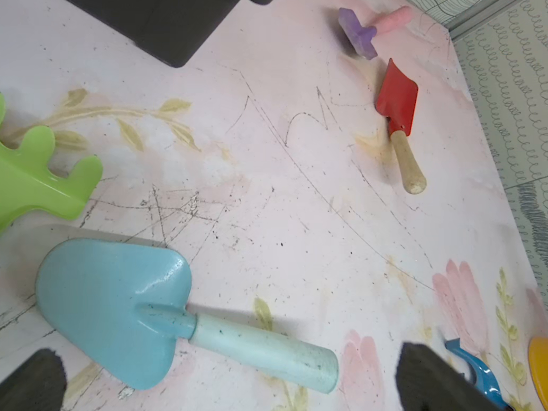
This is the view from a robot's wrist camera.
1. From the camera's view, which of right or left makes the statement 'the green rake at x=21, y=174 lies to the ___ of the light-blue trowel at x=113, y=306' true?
left
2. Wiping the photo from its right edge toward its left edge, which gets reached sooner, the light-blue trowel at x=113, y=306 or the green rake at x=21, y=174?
the light-blue trowel
